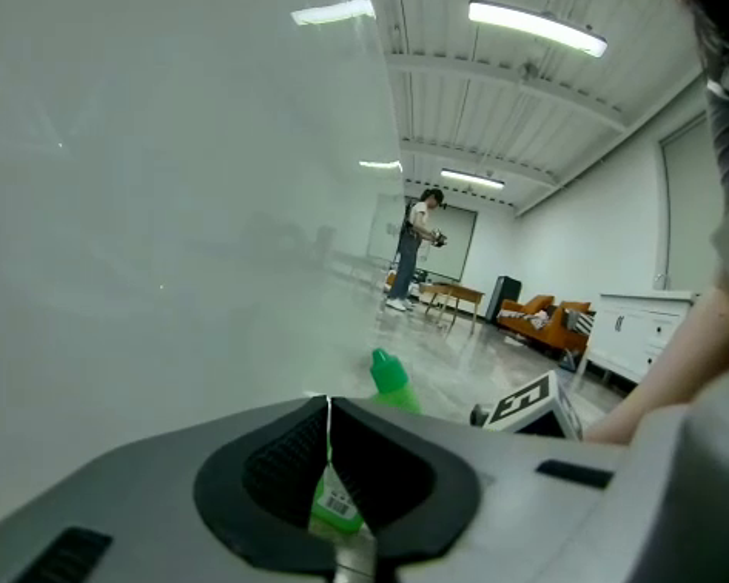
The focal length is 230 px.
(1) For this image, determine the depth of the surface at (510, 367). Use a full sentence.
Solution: The surface at (510, 367) sits 1.42 m from the camera.
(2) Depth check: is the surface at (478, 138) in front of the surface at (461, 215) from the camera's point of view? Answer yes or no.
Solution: Yes.
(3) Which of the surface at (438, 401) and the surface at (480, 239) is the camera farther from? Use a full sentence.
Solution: For the surface at (438, 401) versus the surface at (480, 239), the deeper object is the surface at (480, 239).
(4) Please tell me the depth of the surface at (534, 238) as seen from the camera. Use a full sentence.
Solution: The depth of the surface at (534, 238) is 4.78 m.
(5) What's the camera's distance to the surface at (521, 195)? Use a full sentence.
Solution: In this image, the depth of the surface at (521, 195) is roughly 4.72 m.
